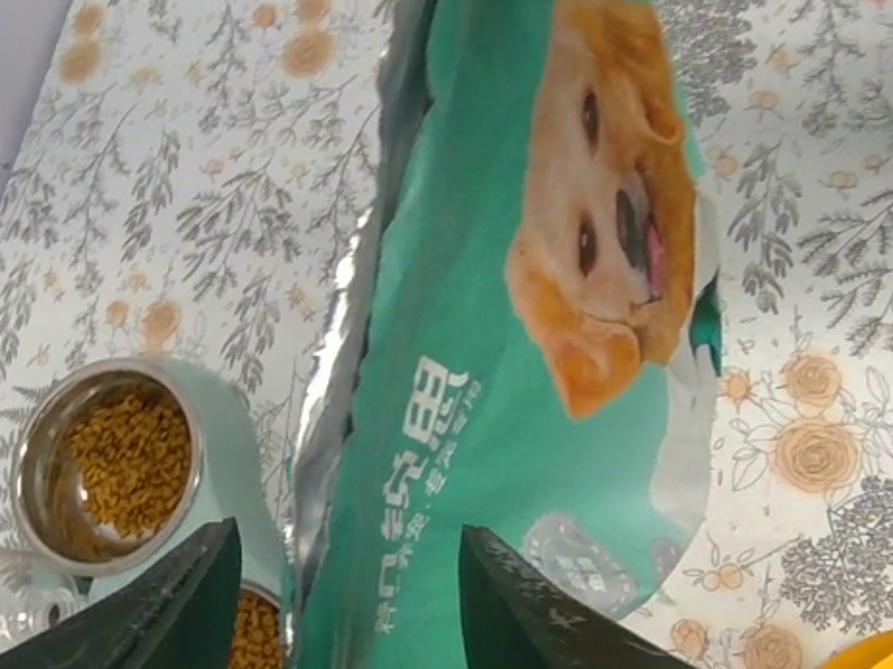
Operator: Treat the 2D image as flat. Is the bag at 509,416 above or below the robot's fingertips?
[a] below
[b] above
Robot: b
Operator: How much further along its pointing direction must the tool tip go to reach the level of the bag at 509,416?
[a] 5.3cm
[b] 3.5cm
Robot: a
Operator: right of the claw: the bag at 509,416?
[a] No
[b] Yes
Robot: b
